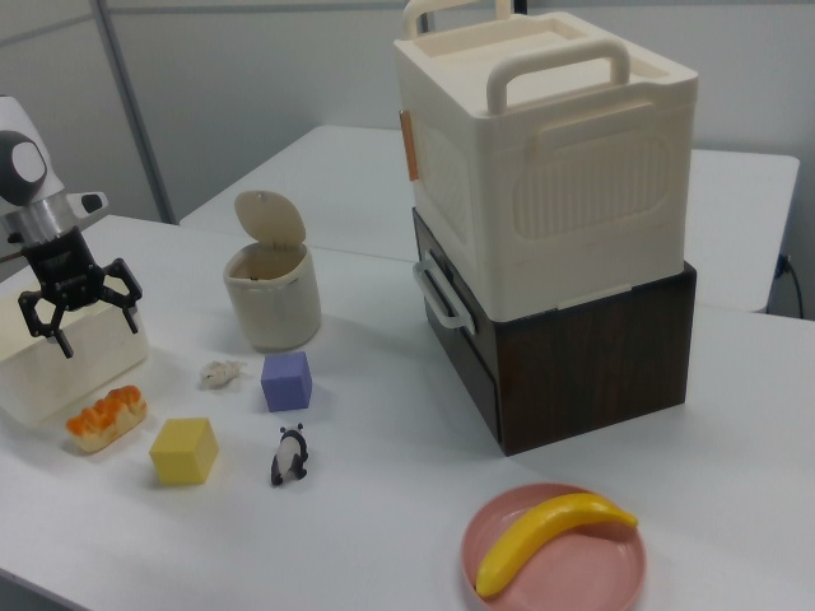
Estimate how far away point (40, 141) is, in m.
0.976
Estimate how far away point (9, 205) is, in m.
0.887
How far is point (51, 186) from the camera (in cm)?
98.1
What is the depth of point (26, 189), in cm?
89.4
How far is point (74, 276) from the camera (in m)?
1.036
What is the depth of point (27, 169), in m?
0.898
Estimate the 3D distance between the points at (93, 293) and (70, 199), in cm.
12.9
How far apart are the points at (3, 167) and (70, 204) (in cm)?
14.2
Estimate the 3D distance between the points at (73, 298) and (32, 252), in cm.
8.3
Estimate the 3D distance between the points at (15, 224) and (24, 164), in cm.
10.8
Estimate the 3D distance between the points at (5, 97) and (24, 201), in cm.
14.1
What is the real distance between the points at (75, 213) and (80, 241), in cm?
3.8
